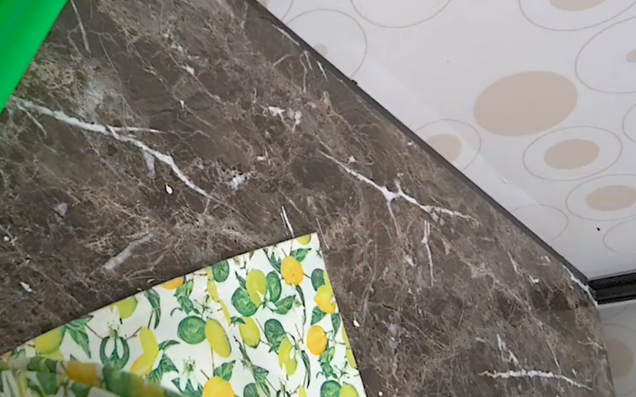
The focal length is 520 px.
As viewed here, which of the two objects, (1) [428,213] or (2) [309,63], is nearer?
(2) [309,63]

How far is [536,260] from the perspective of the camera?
78.9cm

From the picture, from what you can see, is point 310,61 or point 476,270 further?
point 476,270

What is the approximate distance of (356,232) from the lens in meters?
0.513

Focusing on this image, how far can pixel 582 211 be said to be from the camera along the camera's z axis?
0.825 metres

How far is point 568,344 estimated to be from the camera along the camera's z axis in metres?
0.779

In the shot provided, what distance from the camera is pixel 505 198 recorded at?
2.661 feet

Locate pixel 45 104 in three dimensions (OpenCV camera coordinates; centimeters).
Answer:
(-17.7, -5.7, 30.6)

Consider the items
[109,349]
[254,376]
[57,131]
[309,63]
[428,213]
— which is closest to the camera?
[109,349]

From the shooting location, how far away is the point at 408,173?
0.614 meters

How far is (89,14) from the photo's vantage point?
0.351m

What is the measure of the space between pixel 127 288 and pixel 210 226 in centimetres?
8.3

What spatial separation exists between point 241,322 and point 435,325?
261 millimetres

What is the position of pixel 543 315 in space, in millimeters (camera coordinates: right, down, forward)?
(278, 138, 749)

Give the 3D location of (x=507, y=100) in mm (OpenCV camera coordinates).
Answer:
(212, -109, 658)

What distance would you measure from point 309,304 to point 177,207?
0.135 metres

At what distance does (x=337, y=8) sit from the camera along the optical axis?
553 mm

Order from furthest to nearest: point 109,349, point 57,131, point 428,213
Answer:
point 428,213
point 57,131
point 109,349

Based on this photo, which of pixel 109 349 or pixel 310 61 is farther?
pixel 310 61

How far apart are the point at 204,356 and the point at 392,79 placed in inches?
16.22

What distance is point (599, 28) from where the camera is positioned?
0.568 metres

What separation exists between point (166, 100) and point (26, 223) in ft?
0.475

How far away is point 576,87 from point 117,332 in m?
0.555
